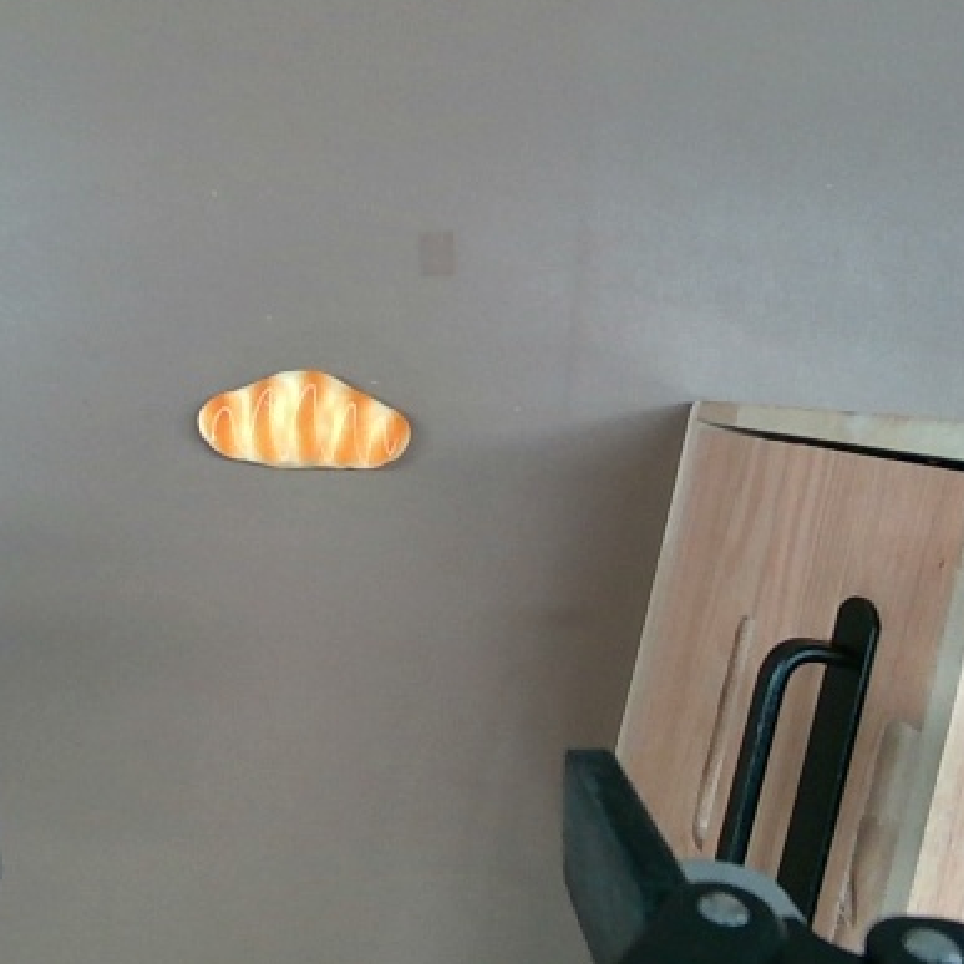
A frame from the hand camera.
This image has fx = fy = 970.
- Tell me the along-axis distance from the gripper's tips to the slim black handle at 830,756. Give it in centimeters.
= 20.0
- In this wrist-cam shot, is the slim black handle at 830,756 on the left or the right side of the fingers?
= right
